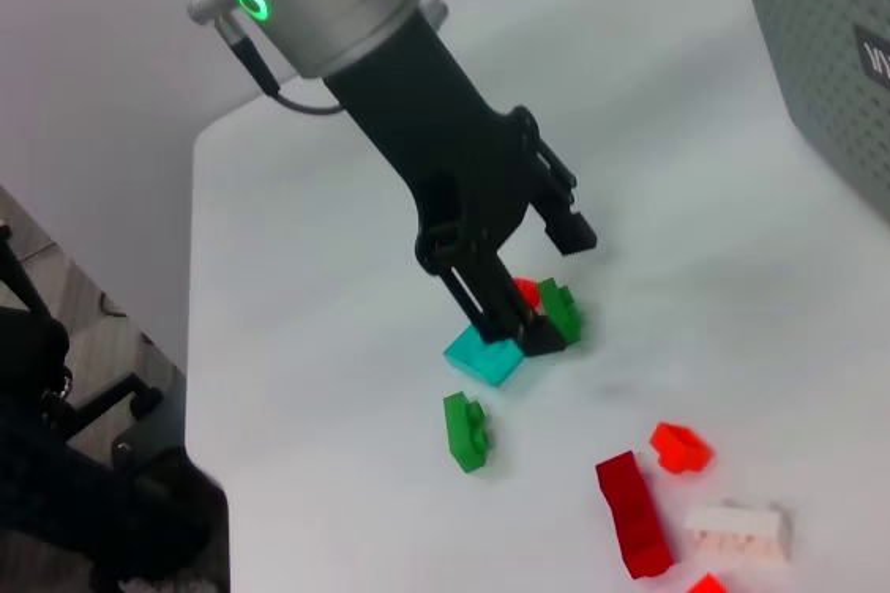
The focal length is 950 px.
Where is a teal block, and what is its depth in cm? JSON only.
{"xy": [489, 363], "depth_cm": 42.2}
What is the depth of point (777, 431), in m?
0.35
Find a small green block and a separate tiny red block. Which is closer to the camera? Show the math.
Small green block: at (464, 415), depth ≈ 39.8 cm
Separate tiny red block: at (682, 450), depth ≈ 34.2 cm
Compare the depths: 34.2 < 39.8
Closer: separate tiny red block
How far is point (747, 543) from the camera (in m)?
0.32
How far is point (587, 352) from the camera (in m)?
0.42
